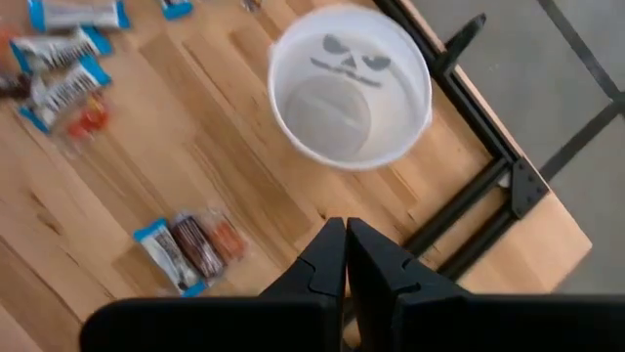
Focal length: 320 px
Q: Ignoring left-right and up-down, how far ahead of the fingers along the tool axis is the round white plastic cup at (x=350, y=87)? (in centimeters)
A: The forward offset of the round white plastic cup at (x=350, y=87) from the gripper's fingertips along the approach axis is 31 cm.
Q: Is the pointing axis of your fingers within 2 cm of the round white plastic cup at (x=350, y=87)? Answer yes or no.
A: No
